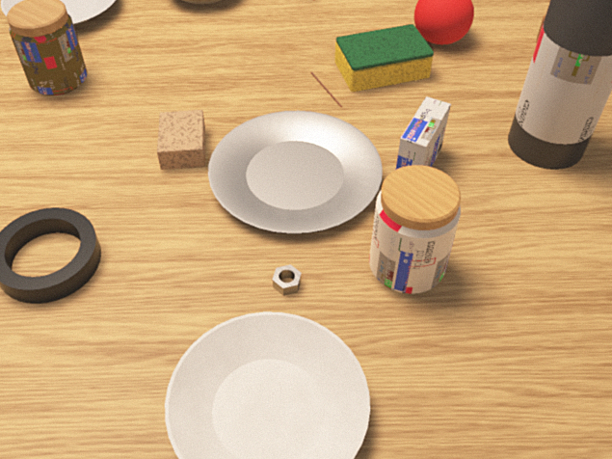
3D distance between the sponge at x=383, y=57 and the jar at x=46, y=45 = 42 cm
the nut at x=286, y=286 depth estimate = 65 cm
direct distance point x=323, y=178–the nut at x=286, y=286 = 16 cm
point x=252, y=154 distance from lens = 78 cm
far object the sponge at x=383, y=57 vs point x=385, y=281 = The sponge at x=383, y=57
